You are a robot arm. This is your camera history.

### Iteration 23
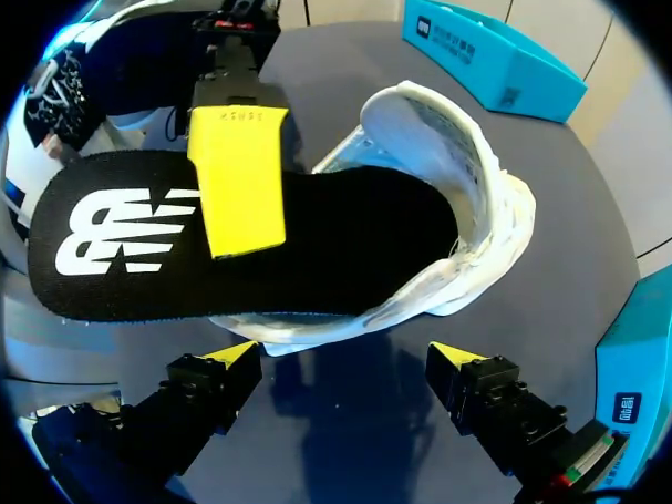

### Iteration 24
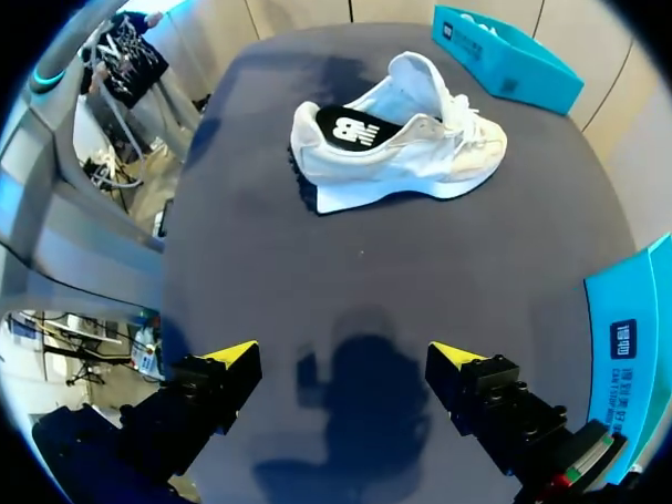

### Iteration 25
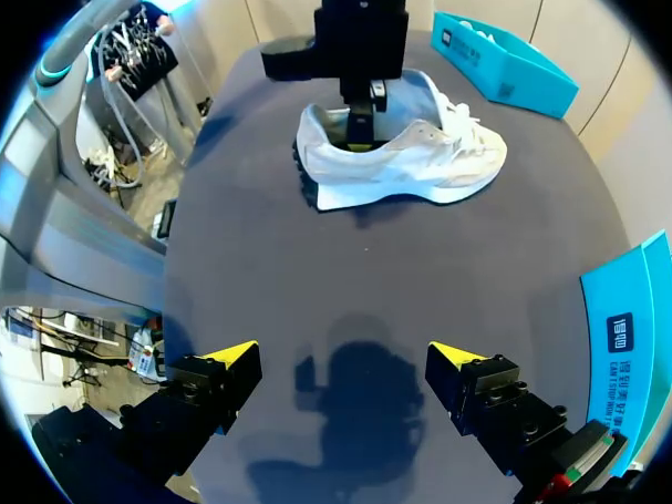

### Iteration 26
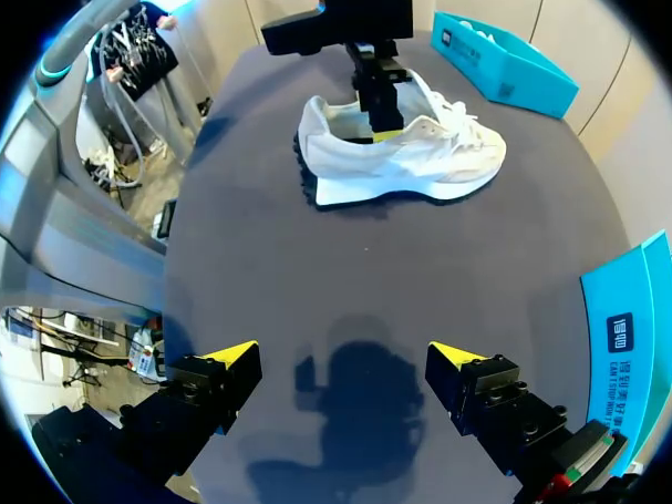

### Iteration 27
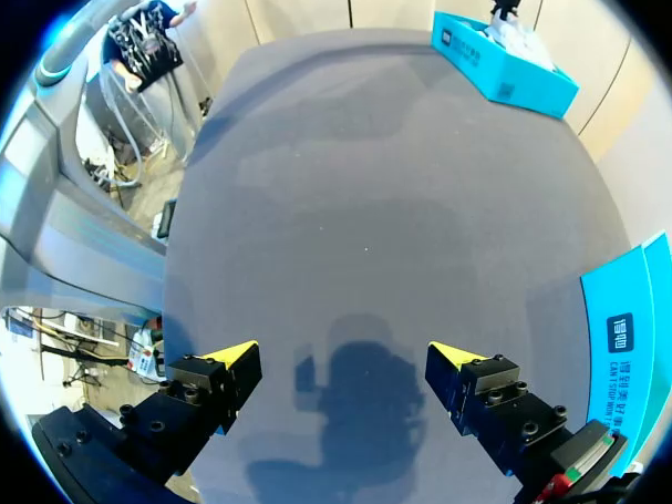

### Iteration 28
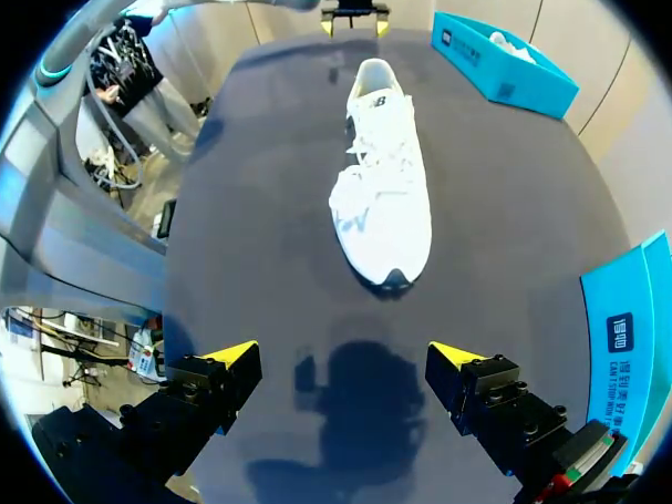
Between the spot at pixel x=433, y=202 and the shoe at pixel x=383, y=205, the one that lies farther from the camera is the spot at pixel x=433, y=202.
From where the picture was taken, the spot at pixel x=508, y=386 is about 0.056 meters away.
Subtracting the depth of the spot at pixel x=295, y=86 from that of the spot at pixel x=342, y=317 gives -0.171 meters.
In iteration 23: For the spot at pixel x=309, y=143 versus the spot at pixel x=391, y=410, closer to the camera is the spot at pixel x=391, y=410.
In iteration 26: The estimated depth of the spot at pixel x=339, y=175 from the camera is 0.239 meters.
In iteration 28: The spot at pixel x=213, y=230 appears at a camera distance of 0.302 meters.
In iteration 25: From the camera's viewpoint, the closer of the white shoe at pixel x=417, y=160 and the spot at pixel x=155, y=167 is the white shoe at pixel x=417, y=160.
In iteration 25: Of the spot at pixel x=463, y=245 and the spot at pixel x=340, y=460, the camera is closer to the spot at pixel x=340, y=460.
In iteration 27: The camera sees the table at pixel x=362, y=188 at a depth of 0.297 meters.
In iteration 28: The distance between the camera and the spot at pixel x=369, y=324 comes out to 0.238 meters.
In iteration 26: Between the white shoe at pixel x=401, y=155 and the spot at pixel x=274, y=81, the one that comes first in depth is the white shoe at pixel x=401, y=155.
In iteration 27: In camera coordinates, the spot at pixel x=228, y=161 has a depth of 0.351 meters.
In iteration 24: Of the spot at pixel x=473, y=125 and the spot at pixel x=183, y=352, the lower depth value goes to the spot at pixel x=473, y=125.
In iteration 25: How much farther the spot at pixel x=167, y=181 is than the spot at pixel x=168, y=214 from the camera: 0.624 meters.
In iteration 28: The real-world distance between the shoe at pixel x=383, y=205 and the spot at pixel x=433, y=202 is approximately 0.114 meters.
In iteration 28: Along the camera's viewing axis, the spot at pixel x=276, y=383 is 0.224 meters out.
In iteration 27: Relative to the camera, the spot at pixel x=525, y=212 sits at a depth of 0.259 meters.
